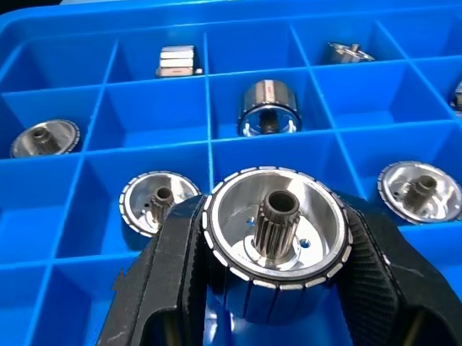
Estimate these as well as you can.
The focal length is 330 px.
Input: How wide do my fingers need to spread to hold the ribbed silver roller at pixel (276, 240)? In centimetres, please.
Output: About 3.2 centimetres, judging by the image.
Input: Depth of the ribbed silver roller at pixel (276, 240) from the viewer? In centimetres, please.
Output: Approximately 7.3 centimetres.
